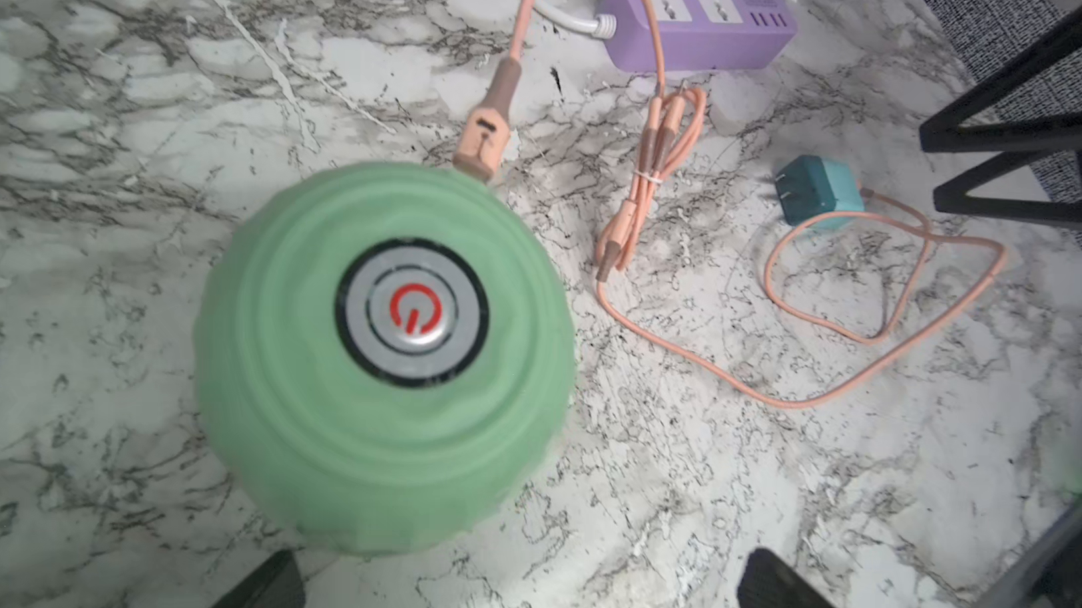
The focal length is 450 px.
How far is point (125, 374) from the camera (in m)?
0.159
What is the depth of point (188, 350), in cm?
16.7
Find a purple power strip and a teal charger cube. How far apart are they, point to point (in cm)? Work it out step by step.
Purple power strip: pixel (727, 24), depth ≈ 30.4 cm
Teal charger cube: pixel (815, 185), depth ≈ 29.2 cm
Gap in the image plane ≈ 11.8 cm
Depth gap = 30.4 − 29.2 = 1.2 cm
Straight-line distance = √(gap in the image plane² + depth gap²) = √(11.8² + 1.2²) = 11.9 cm
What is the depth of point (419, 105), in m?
0.236
